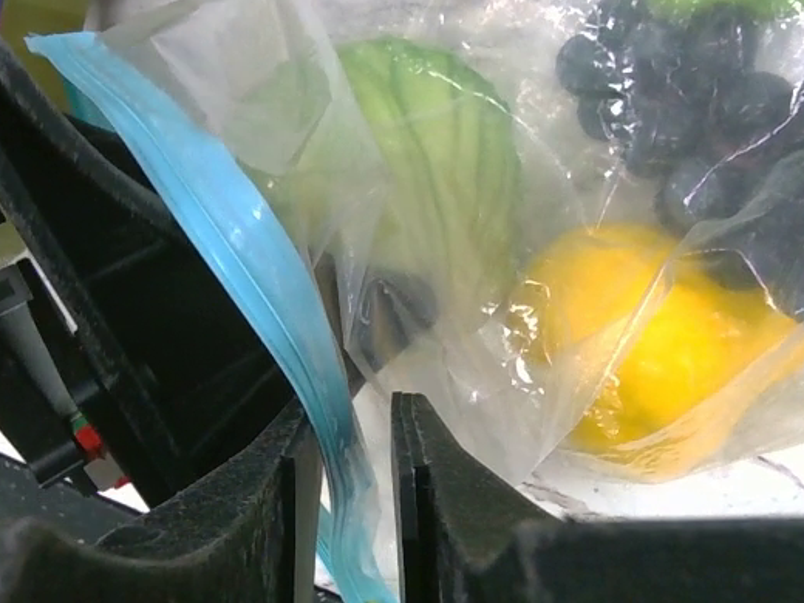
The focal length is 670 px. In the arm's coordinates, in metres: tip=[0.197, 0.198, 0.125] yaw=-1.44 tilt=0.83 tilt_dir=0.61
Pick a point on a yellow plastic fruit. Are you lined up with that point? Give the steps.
Yellow plastic fruit: pixel (677, 345)
Spot straight below the gripper: (475, 343)
Error right in the picture ≈ 0.061 m
Error up in the picture ≈ 0.005 m
Picture right, in the arm's axes = (cos(yaw), sin(yaw)) = (cos(-1.44), sin(-1.44)) = (0.130, -0.991)
Picture up, in the arm's axes = (-sin(yaw), cos(yaw)) = (0.991, 0.130)
Move = error right × picture right + error up × picture up = 0.061 × (0.130, -0.991) + 0.005 × (0.991, 0.130) = (0.013, -0.060) m
Goal = tip + move = (0.197, 0.198) + (0.013, -0.060) = (0.210, 0.138) m
Distance to move = √(0.013² + (-0.060)²) = 0.061 m
Lined up (within 0.02 m)? 0.061 ≥ 0.02, so no
